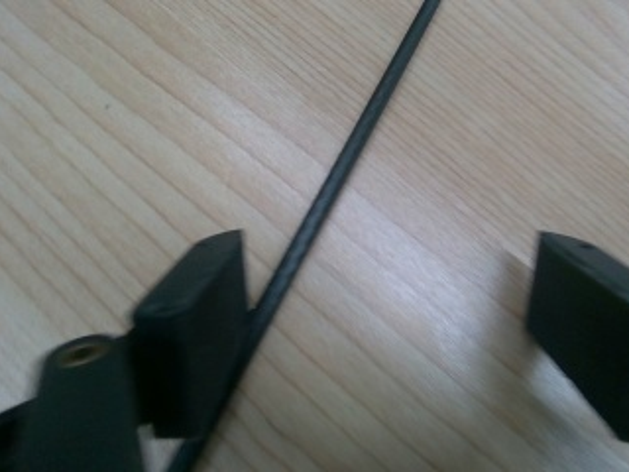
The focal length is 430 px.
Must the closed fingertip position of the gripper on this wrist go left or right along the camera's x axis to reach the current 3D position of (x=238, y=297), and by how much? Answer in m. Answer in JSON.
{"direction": "left", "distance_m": 0.033}

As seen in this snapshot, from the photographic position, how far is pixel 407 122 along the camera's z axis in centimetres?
11.9

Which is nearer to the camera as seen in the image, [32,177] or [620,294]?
[620,294]

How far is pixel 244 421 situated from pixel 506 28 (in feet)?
0.436

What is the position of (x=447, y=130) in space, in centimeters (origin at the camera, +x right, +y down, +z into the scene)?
(3.7, -3.0, 11.7)

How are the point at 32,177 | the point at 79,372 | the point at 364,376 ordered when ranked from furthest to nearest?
1. the point at 32,177
2. the point at 364,376
3. the point at 79,372

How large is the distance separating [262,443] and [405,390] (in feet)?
0.113

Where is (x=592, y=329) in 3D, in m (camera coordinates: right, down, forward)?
(0.047, 0.016, 0.067)

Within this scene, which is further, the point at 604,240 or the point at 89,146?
the point at 89,146

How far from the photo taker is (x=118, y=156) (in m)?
0.123

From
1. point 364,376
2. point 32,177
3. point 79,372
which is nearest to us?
point 79,372

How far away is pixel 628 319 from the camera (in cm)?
6.0

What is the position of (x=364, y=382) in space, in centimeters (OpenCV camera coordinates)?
(1.2, 3.4, 9.8)

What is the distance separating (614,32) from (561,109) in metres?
0.035

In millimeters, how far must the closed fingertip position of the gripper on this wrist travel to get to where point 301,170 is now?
35

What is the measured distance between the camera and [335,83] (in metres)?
0.125

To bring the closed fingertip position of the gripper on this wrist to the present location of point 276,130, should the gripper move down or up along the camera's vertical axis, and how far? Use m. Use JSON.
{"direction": "up", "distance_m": 0.038}

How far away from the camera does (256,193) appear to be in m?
0.116

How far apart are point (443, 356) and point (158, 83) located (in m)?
0.110

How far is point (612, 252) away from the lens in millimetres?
102

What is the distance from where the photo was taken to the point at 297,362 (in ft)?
0.332

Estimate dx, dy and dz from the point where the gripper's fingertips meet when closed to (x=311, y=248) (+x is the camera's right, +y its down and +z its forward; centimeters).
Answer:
(-1.9, -0.5, -0.2)

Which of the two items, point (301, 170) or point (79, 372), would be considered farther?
point (301, 170)

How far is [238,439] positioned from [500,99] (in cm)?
11.3

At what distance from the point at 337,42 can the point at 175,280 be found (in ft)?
0.301

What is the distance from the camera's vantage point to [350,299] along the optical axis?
0.343ft

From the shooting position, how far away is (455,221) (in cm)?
10.9
